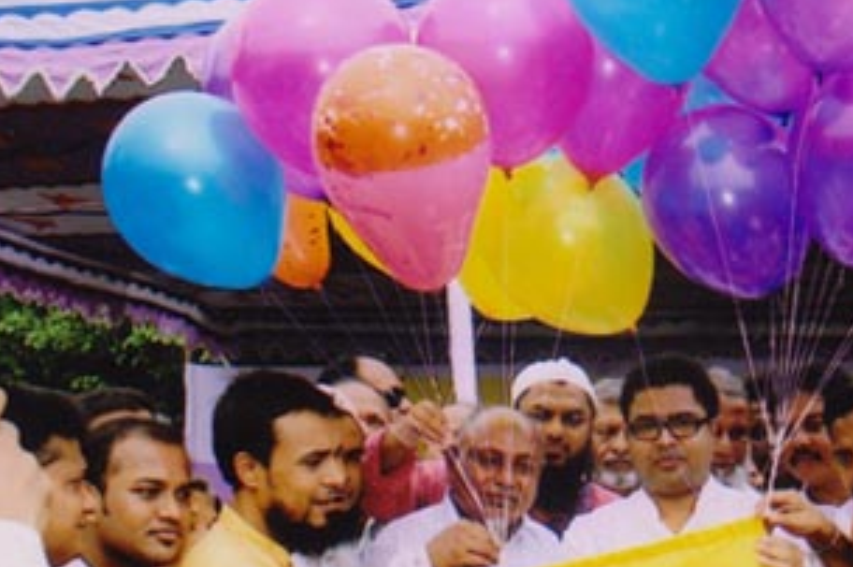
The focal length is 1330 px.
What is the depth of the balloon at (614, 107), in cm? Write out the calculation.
Edge pixels: (639, 75), (592, 180)
Physical span ≈ 25.3 cm
Span in pixels = √((639 - 592)² + (180 - 75)²) = 115 px
Distance from the camera = focal length × physical span / span in pixels = 1330 × 25.3 / 115 = 292.6 cm
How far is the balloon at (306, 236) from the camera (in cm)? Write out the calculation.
Edge pixels: (313, 199), (299, 289)
Physical span ≈ 23.7 cm
Span in pixels = √((313 - 299)² + (289 - 199)²) = 91 px
Distance from the camera = focal length × physical span / span in pixels = 1330 × 23.7 / 91 = 346.4 cm
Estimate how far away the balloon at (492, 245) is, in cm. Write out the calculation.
Edge pixels: (491, 169), (508, 323)
Physical span ≈ 36.8 cm
Span in pixels = √((508 - 491)² + (323 - 169)²) = 155 px
Distance from the camera = focal length × physical span / span in pixels = 1330 × 36.8 / 155 = 315.8 cm
